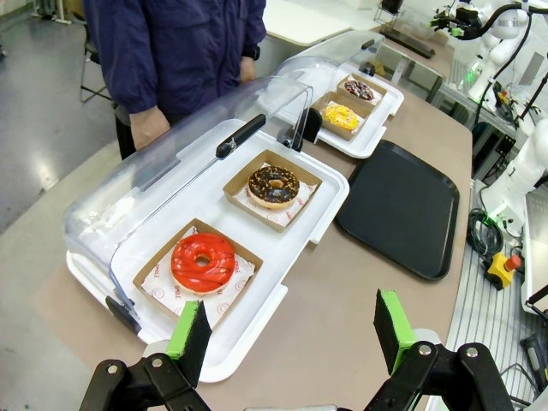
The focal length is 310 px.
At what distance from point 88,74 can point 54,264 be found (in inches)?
67.76

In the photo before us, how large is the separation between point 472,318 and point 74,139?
210.9cm

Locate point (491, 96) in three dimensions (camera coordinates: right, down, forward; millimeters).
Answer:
(1380, -723, 1536)

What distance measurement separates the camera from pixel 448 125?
92.8 cm

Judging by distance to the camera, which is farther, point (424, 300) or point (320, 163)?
point (320, 163)

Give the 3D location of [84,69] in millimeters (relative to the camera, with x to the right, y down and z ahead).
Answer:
(-1554, -1152, 2031)

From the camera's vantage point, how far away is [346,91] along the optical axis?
82.9cm

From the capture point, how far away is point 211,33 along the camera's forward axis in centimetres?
56.3

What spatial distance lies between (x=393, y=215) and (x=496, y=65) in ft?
4.374

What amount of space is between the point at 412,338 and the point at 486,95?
6.707 feet

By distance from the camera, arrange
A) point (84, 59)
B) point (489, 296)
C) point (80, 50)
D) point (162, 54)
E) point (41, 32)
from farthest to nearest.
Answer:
point (41, 32) > point (80, 50) > point (84, 59) > point (489, 296) > point (162, 54)

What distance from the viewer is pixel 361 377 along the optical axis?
397 mm

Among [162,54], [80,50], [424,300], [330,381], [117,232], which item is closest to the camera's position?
[117,232]

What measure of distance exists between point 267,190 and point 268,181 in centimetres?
2.1

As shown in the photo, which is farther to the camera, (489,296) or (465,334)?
(489,296)

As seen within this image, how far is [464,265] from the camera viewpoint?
758mm

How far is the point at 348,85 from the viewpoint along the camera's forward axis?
0.845 m

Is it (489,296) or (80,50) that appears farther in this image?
(80,50)

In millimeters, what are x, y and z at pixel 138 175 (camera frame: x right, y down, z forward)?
(-163, -42, 349)

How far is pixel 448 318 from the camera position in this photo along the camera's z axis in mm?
478

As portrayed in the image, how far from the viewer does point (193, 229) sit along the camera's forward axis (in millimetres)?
481

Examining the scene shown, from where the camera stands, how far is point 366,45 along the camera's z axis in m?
0.733

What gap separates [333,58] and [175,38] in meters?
0.365
